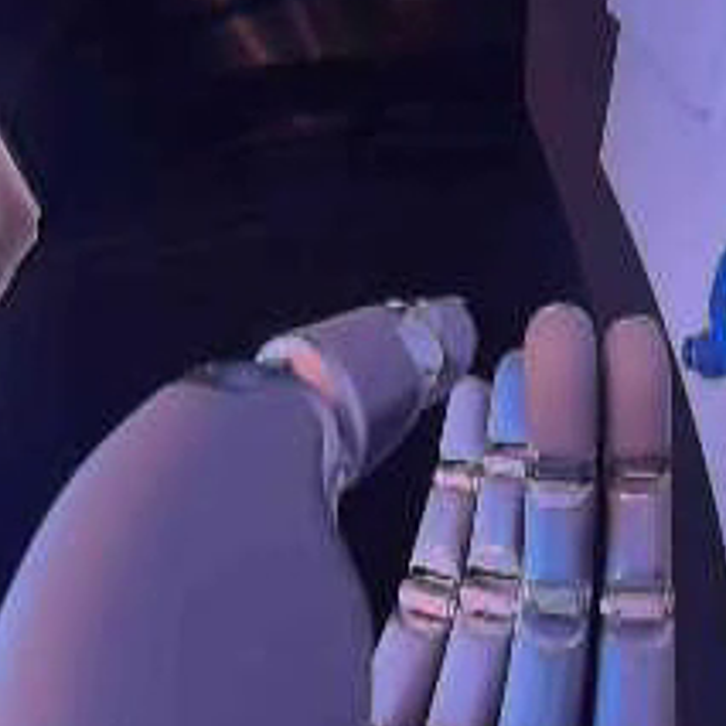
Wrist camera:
Query: From this vantage point, how far off is the spot at (656, 144)? Give it in inches. Just the number.
Result: 11.2
Query: Depth of the spot at (669, 127) from the viewer? Give it in inches. Just the number.
Result: 10.2
Query: The spot at (669, 127) is how far from the spot at (700, 359)? Give it in inches. Just the number.
Result: 5.2
Query: How far off is the spot at (700, 359) from whoever took this picture? Give it in inches. Just the number.
Result: 8.4
